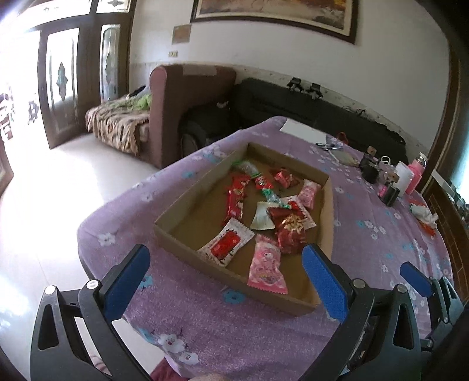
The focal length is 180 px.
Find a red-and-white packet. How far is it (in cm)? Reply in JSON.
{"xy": [220, 250], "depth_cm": 20.6}
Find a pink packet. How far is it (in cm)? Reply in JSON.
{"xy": [266, 277], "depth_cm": 16.2}
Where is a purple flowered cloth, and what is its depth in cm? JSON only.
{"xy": [210, 328], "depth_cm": 13.9}
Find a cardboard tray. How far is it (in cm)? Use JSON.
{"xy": [194, 217], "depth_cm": 25.4}
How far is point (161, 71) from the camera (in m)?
1.005
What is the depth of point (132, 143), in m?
1.498
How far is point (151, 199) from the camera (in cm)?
25.8
